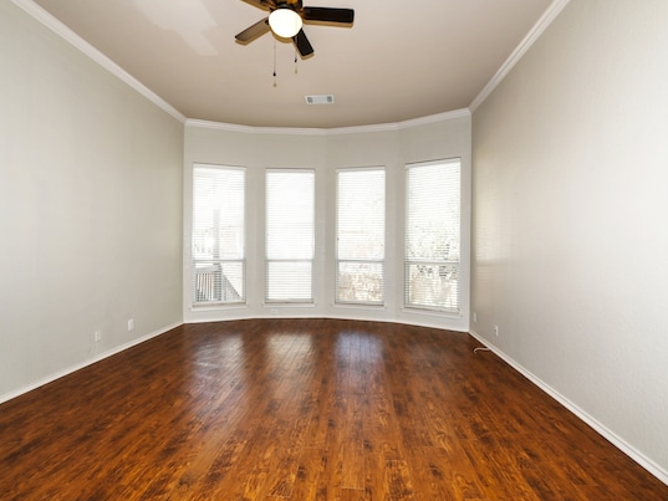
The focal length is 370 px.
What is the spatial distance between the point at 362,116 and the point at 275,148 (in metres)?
1.60

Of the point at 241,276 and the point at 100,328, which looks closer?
the point at 100,328

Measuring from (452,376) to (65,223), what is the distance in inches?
156

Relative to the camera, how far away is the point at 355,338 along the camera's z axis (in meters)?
4.98

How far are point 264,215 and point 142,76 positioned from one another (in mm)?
2650

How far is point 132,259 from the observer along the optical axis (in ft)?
14.7

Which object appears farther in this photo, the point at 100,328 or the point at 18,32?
the point at 100,328

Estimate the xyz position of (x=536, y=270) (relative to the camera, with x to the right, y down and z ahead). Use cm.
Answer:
(183, 18, 337)

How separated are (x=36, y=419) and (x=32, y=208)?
1.70 meters

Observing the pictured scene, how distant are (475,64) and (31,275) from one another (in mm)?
4759

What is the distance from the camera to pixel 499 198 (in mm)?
4292

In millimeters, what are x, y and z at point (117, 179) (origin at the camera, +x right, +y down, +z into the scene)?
(-2508, -822, 4210)

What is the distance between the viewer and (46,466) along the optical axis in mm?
2037

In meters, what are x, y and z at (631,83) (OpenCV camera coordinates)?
(1.76, -0.99, 2.21)

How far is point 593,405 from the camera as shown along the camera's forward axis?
101 inches

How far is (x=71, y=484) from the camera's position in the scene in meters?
1.89

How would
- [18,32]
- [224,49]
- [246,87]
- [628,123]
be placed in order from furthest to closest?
[246,87] → [224,49] → [18,32] → [628,123]

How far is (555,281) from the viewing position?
305cm

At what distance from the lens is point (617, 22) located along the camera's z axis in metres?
2.32

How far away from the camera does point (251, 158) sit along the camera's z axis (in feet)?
20.3

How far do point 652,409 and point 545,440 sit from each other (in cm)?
62

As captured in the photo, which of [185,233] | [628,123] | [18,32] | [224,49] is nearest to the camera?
[628,123]

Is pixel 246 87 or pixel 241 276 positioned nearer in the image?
pixel 246 87
